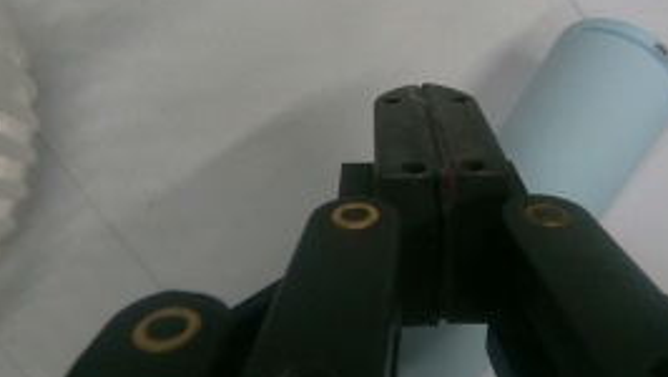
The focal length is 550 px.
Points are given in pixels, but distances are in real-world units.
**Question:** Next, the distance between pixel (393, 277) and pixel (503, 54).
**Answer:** Looks like 8.5 cm.

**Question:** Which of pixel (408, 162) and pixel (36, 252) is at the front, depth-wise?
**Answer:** It's pixel (408, 162).

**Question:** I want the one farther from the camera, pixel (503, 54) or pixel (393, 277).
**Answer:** It would be pixel (503, 54).

